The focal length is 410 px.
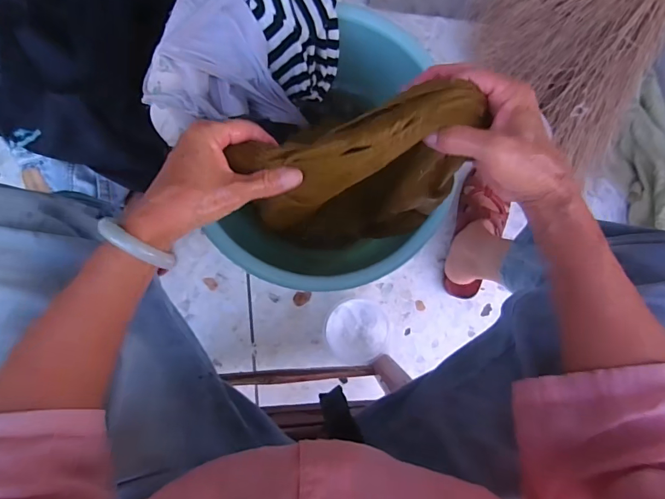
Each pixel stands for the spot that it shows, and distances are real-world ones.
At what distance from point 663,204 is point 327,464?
30.61 inches

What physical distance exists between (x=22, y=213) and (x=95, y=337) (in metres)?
0.129

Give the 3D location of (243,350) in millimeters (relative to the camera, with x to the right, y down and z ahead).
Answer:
(-164, 186, 762)

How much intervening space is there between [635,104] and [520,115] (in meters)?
0.653

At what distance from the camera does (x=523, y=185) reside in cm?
30.9

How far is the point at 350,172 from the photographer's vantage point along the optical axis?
1.135 feet

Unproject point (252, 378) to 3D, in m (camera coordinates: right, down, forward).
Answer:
(-0.131, 0.212, 0.683)

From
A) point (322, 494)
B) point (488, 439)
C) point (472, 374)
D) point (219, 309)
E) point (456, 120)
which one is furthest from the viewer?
point (219, 309)

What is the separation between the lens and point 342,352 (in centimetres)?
74.6

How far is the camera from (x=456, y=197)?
781 mm

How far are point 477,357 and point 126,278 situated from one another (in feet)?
1.078

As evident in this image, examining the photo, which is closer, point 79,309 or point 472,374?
point 79,309

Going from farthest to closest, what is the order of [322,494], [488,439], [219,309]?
[219,309]
[488,439]
[322,494]

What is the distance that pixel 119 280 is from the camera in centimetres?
28.9

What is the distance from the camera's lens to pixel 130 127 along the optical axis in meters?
0.600

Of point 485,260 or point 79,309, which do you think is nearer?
point 79,309

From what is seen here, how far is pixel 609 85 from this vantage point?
2.304 ft

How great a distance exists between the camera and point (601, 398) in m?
0.289

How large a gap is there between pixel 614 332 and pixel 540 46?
59.5 cm

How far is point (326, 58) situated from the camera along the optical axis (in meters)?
0.492

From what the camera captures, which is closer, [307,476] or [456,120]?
[307,476]

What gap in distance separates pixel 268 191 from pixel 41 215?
18.8cm

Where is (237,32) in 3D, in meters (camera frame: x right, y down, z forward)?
(-0.098, -0.224, 0.428)
